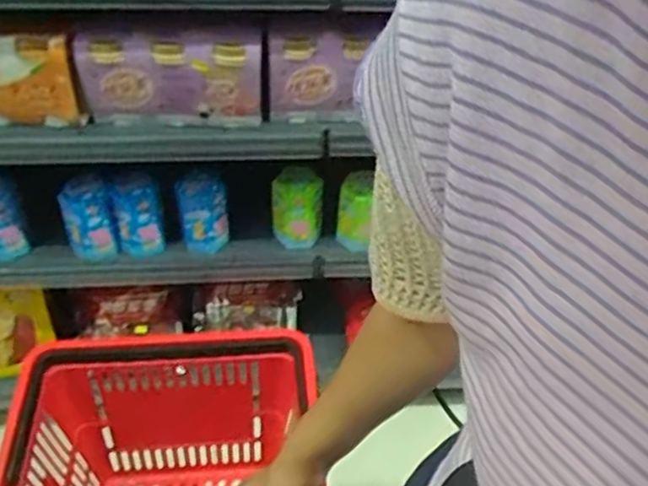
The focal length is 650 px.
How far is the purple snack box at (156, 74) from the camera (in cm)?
88.2
